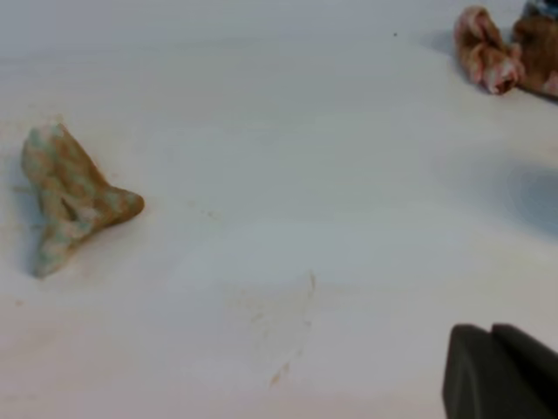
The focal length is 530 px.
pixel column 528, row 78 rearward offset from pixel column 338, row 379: 20.3 cm
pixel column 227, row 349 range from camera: 28.1 cm
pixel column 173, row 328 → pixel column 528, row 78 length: 38.3 cm
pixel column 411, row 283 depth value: 31.5 cm
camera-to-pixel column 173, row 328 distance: 29.1 cm
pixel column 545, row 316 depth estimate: 29.8 cm
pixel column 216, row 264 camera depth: 32.5 cm
